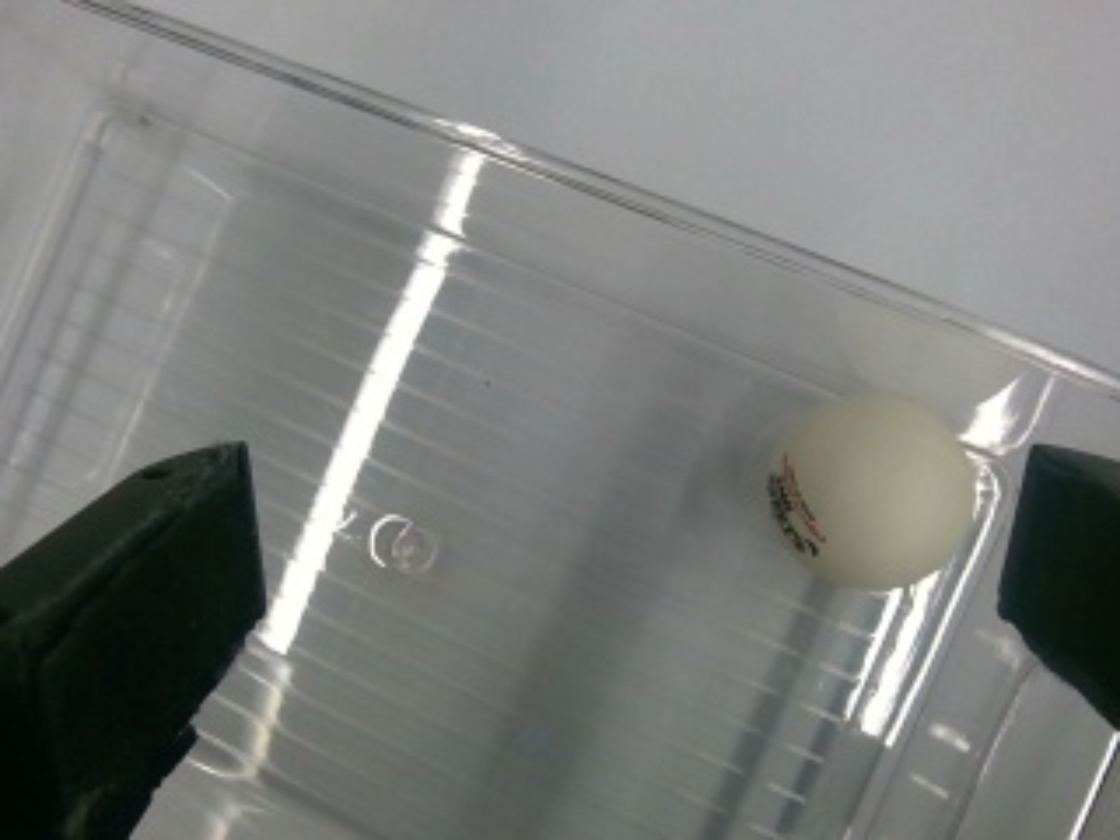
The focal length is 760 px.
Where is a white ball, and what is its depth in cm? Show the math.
Pixel: (869, 470)
Edges: (785, 536), (960, 448)
Size in pixels = sqrt((960 - 785)^2 + (536 - 448)^2) = 196 px
True size ≈ 3.7 cm
Distance from the camera = focal length * true size / size in pixels = 760 * 3.7 / 196 = 14.3 cm
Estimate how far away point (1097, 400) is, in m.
0.179
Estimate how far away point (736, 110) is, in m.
0.189
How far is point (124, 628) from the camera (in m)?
0.062
